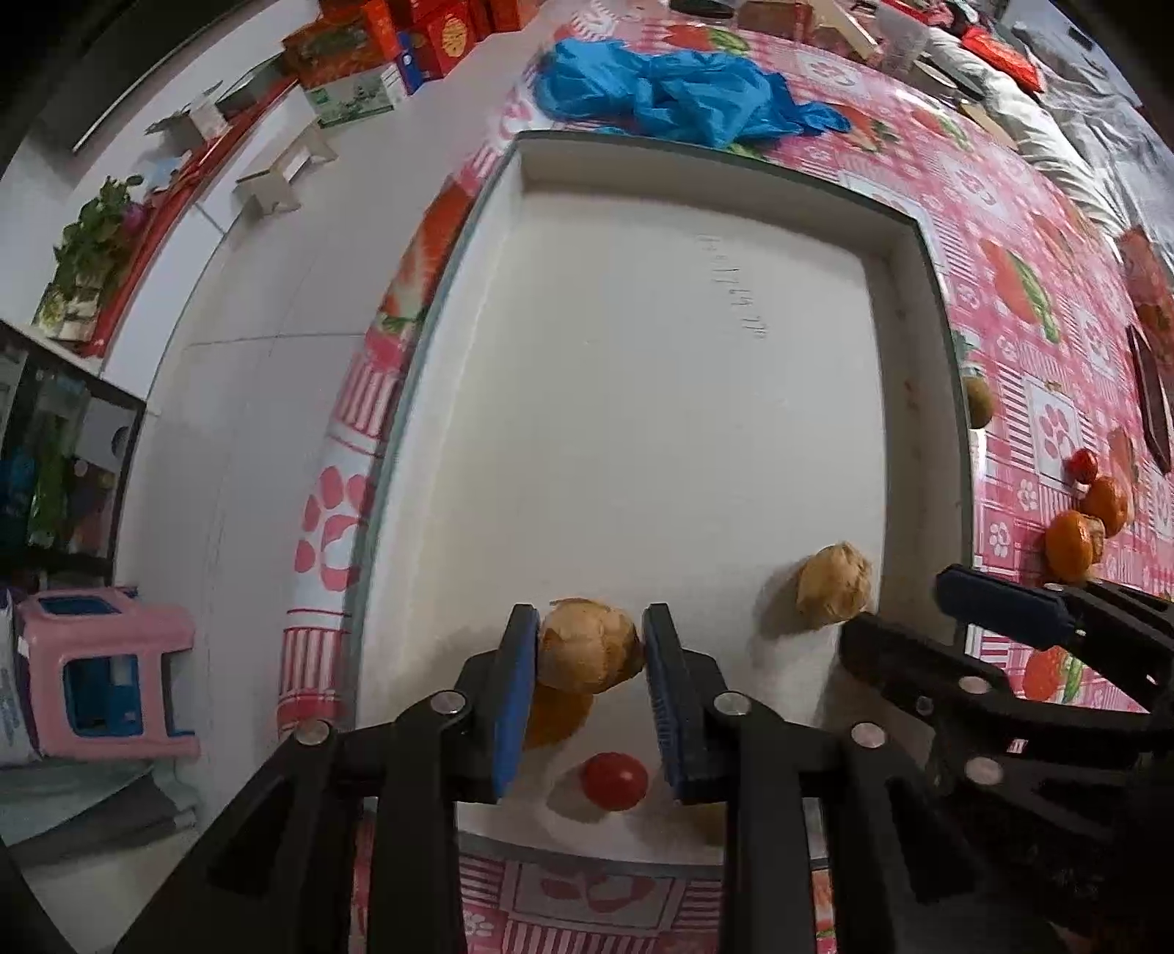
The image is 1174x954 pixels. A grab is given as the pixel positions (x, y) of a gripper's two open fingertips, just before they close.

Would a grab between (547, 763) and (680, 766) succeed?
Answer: Yes

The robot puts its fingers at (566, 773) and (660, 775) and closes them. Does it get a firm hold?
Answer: Yes

